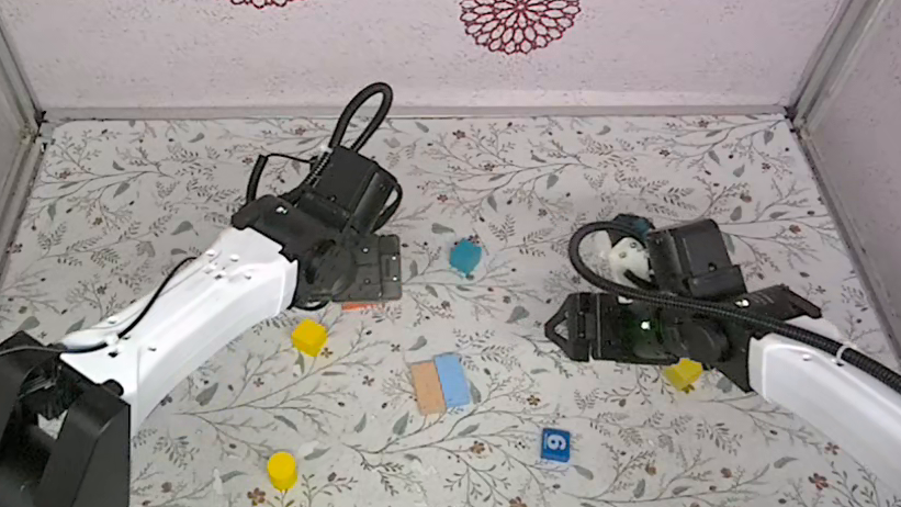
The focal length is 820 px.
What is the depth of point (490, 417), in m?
0.93
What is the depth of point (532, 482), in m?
0.89
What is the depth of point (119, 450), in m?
0.47
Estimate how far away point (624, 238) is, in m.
0.81
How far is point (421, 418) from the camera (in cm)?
93.1
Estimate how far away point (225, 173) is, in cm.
117.1
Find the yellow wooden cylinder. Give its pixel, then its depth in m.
(281, 470), 0.868 m
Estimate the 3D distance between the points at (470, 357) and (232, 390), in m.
0.28
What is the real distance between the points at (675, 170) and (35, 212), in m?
0.90
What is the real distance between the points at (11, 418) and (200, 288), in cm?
14.0
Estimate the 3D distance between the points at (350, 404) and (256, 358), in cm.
13.0
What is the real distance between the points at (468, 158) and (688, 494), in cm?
52.6
